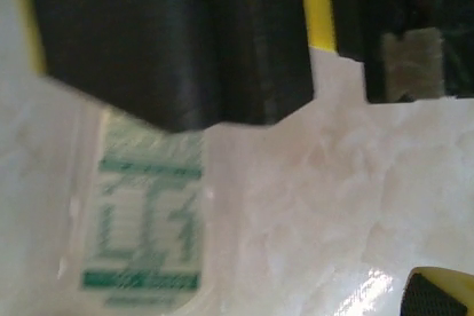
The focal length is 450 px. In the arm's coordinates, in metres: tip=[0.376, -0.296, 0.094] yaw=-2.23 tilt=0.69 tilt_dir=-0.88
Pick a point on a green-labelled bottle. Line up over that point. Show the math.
Green-labelled bottle: pixel (143, 245)
Spot straight below the gripper: (141, 258)
Gap right in the image: about 0.000 m
Gap up in the image: about 0.005 m
Image right, in the arm's axes = (cos(yaw), sin(yaw)) = (cos(-2.23), sin(-2.23)) = (-0.612, -0.790)
Image up, in the arm's axes = (-sin(yaw), cos(yaw)) = (0.790, -0.612)
Move = gap right * image right + gap up * image up = 0.000 * (-0.612, -0.790) + 0.005 * (0.790, -0.612) = (0.004, -0.003) m
New position = tip + move = (0.376, -0.296) + (0.004, -0.003) = (0.380, -0.299) m
Distance to move = sqrt(0.004^2 + (-0.003)^2) = 0.005 m
Lined up to begin with (within 0.02 m)? 0.005 < 0.02, so yes
